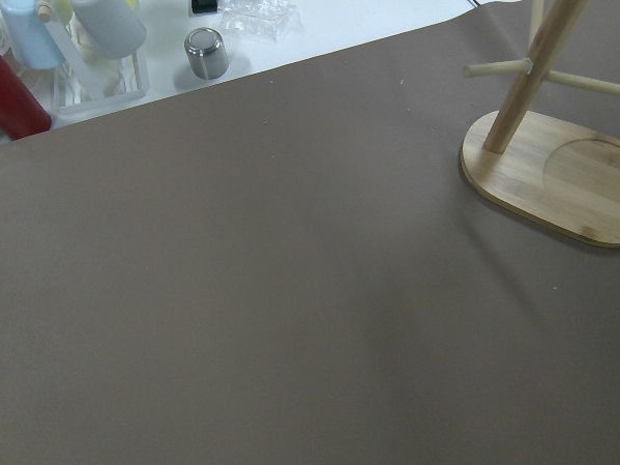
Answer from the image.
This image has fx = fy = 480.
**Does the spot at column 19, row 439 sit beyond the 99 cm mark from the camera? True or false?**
false

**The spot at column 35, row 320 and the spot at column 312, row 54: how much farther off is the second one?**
27.0 cm

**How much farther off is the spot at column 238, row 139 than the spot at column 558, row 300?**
9.9 cm

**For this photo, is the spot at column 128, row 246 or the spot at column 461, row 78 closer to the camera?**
the spot at column 128, row 246

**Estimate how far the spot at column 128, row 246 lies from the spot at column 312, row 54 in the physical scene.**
42.5 cm

